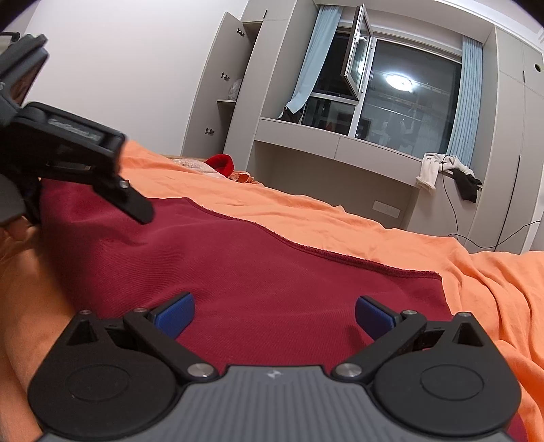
In this picture, how far from the camera is the point at (487, 167)? (in meters) A rough figure will do.
Around 1.3 m.
How much is the distance from the point at (114, 124) to the point at (487, 167)? (in meters) A rough figure will do.
Somewhere around 2.6 m.
Can you tell how far the point at (401, 239) is from the camera? (in meters) A rough figure will do.
The camera is 0.5 m from the point at (401, 239).
how far is it the point at (401, 239) to the point at (301, 140)
(in meters) A rough figure will do.
Somewhere around 1.5 m.
